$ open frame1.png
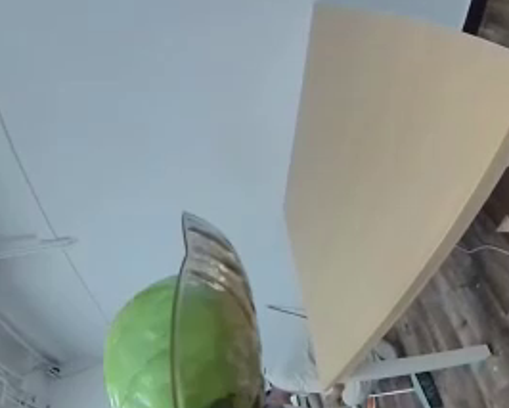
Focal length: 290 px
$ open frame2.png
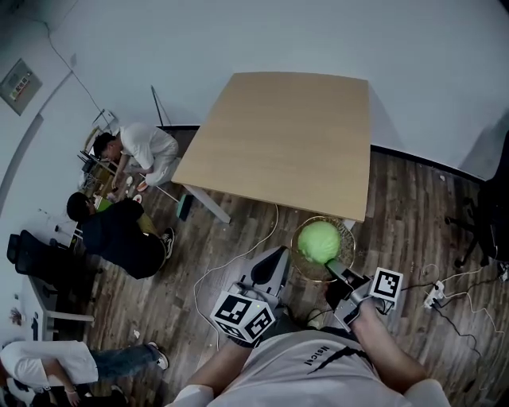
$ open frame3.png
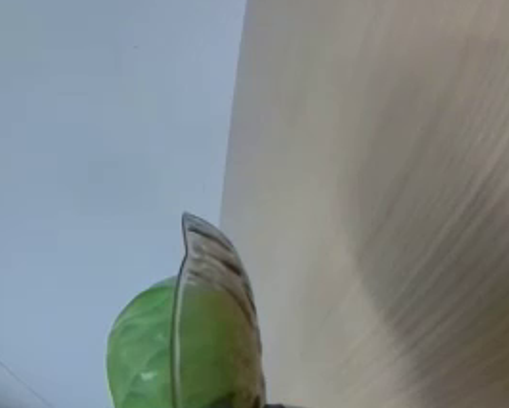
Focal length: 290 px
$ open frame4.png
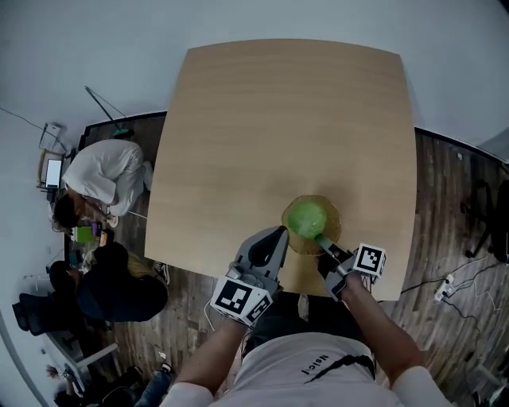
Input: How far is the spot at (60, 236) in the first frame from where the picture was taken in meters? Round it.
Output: The spot at (60, 236) in the first frame sits about 1.5 meters away.
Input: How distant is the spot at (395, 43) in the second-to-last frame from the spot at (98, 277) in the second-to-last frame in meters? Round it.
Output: It's about 1.2 meters.
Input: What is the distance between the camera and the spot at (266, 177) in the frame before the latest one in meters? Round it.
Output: Looks like 0.4 meters.
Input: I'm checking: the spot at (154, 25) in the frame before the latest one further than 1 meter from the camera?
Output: no
